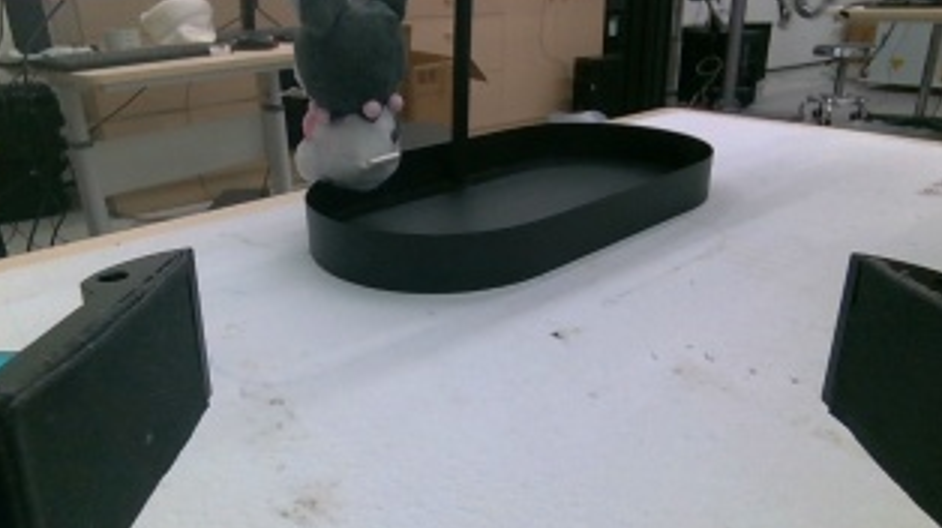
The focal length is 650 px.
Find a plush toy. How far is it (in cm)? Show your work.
Location: (349, 43)
Opposite edges: (298, 66), (403, 69)
Size in pixels = √((403 - 298)² + (69 - 66)²) = 105 px
Actual size ≈ 5.5 cm
Depth = focal length × actual size / size in pixels = 650 × 5.5 / 105 = 34.0 cm
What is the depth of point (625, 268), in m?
0.333
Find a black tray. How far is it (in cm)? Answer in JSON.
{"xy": [499, 205], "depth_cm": 42.9}
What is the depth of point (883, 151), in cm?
54.0
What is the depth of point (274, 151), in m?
1.987
